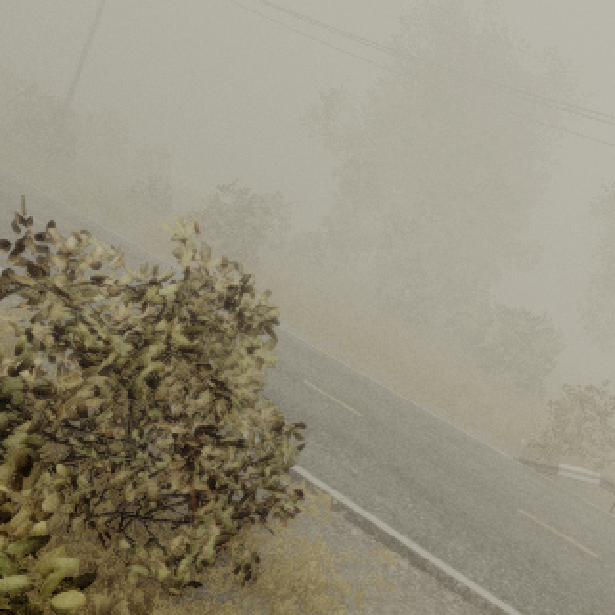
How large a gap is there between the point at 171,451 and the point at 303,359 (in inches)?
402

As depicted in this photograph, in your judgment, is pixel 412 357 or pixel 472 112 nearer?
pixel 412 357

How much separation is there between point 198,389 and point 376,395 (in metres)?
10.3

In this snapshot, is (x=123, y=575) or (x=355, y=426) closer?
(x=123, y=575)

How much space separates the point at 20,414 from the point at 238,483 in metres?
2.24

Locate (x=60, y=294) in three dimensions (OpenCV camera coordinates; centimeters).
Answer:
(-213, -9, 608)

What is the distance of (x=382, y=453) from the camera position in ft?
40.1

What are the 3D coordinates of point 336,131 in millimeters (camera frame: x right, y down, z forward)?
(1766, -9047, 32795)

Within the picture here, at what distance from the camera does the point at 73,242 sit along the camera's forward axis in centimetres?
641

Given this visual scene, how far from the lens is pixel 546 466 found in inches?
598

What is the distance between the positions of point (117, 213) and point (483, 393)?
16973 mm

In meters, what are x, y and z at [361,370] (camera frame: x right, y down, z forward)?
(1.75, 1.98, 18.78)

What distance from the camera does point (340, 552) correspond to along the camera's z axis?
8.65 m

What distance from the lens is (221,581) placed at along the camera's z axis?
7.04 m

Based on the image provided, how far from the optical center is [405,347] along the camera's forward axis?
931 inches

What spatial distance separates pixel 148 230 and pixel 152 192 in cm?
649

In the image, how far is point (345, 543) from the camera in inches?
354

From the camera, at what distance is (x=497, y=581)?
8.91 metres

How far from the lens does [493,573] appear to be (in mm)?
9087

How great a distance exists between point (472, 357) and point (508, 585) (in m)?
20.1

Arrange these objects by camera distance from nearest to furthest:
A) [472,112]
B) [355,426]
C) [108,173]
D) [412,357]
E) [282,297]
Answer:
1. [355,426]
2. [412,357]
3. [282,297]
4. [472,112]
5. [108,173]

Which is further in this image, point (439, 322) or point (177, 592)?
point (439, 322)

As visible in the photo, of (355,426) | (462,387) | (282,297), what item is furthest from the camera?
(282,297)
